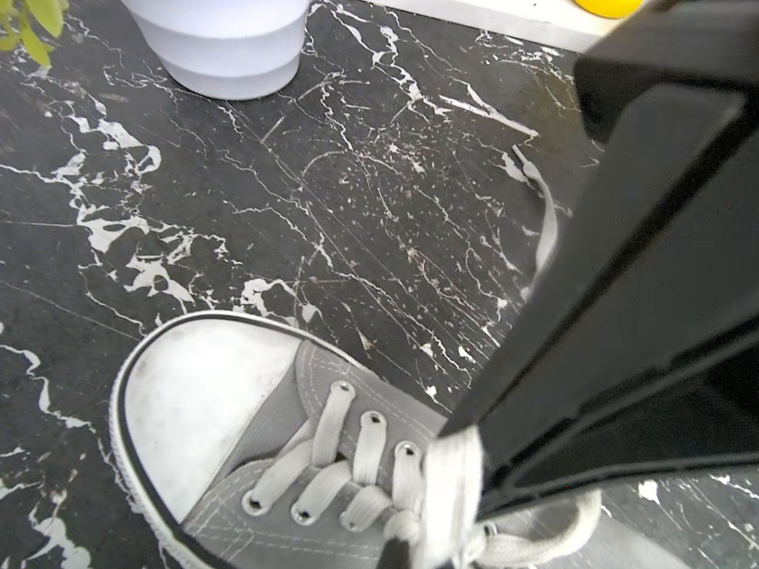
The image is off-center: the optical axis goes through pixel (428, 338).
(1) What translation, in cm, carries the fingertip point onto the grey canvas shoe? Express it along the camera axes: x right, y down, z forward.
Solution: -5.0, -1.4, 3.8
